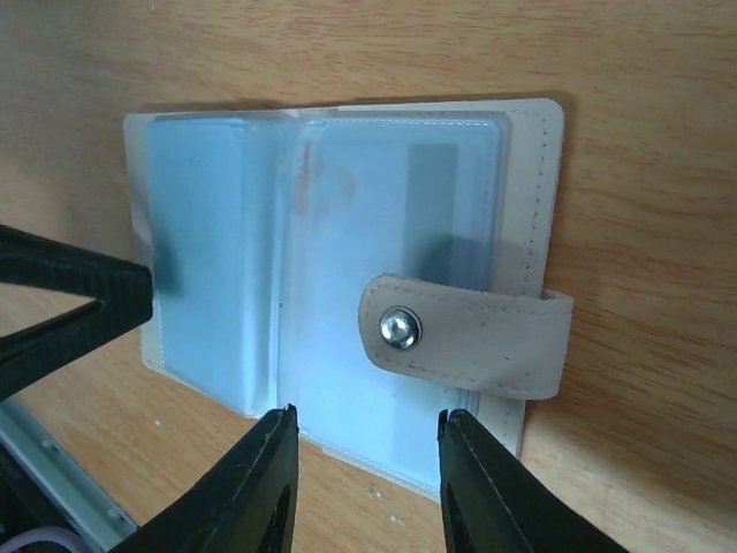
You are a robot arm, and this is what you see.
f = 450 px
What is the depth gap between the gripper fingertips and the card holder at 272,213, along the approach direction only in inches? About 2.3 inches.
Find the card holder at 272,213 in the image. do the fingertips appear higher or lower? Lower.
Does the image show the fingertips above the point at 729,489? Yes.
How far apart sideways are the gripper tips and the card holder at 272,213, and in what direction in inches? Left 1.1 inches.
